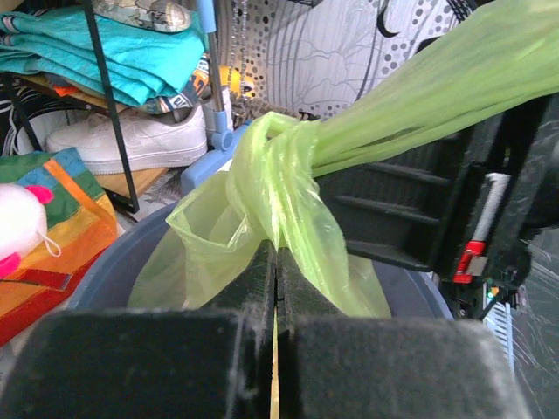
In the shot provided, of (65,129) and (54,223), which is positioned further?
(65,129)

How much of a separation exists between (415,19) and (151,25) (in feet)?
1.631

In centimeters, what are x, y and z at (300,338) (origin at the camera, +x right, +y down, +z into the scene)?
(0.2, 1.4, 3.7)

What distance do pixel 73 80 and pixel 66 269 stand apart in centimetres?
25.9

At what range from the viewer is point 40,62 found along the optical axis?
45.6 cm

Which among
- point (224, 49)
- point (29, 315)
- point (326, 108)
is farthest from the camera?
point (326, 108)

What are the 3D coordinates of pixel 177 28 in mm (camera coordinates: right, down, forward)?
(-155, -288, 519)

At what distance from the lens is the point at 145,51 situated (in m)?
0.474

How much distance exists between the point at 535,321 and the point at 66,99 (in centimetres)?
81.7

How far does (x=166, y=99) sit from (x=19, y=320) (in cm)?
35.2

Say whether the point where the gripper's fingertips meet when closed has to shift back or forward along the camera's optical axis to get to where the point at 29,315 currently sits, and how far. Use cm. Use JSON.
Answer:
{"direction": "forward", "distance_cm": 27.6}

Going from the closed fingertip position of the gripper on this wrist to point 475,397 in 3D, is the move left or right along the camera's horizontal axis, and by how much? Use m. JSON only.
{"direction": "right", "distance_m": 0.020}

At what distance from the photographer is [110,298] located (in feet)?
0.765

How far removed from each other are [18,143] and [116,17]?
288 millimetres

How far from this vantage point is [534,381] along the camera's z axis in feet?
1.591

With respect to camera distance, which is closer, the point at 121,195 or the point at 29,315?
the point at 29,315

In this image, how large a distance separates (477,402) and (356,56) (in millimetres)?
833

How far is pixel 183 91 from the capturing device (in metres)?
0.522

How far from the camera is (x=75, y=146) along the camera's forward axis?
0.598m

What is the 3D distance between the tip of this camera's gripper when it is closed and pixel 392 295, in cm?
16.8

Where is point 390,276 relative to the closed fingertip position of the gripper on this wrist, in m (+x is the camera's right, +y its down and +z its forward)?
(0.094, 0.035, 0.130)

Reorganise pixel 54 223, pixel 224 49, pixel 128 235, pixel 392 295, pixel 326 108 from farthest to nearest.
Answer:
pixel 326 108 → pixel 224 49 → pixel 54 223 → pixel 392 295 → pixel 128 235

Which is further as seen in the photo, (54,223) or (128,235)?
(54,223)

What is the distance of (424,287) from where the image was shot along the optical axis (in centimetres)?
26.5

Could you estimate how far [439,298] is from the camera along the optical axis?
0.261m

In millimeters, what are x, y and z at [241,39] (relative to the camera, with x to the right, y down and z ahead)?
(-93, -441, 850)

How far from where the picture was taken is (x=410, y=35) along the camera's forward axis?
68.6 cm
